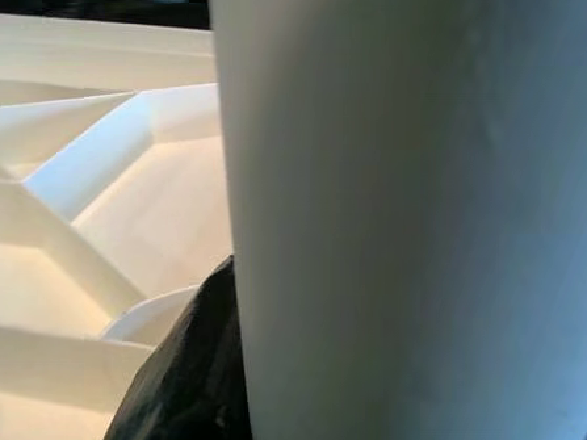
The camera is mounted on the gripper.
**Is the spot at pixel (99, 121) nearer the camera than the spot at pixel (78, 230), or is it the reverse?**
The spot at pixel (78, 230).

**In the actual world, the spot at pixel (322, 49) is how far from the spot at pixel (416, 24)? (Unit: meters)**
Approx. 0.008 meters.

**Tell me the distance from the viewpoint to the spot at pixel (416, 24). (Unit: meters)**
Approx. 0.041 meters.

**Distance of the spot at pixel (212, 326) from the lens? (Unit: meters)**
Approx. 0.066 meters.

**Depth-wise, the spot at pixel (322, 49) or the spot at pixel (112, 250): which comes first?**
The spot at pixel (322, 49).

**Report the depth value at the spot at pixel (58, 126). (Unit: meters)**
Approx. 0.269 meters.

